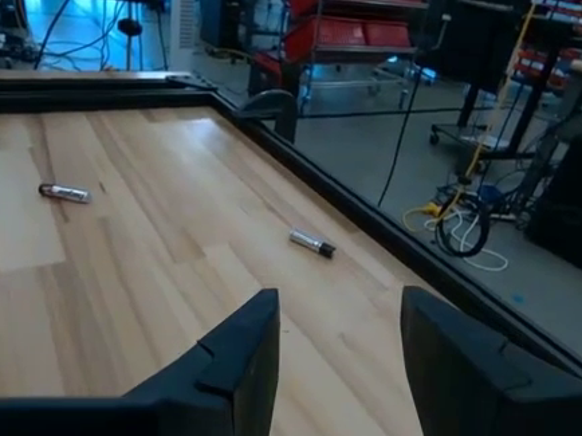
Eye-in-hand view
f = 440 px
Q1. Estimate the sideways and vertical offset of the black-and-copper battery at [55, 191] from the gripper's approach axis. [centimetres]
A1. 21.4cm to the left, then 4.3cm down

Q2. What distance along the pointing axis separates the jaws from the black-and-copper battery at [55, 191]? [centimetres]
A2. 27.1cm

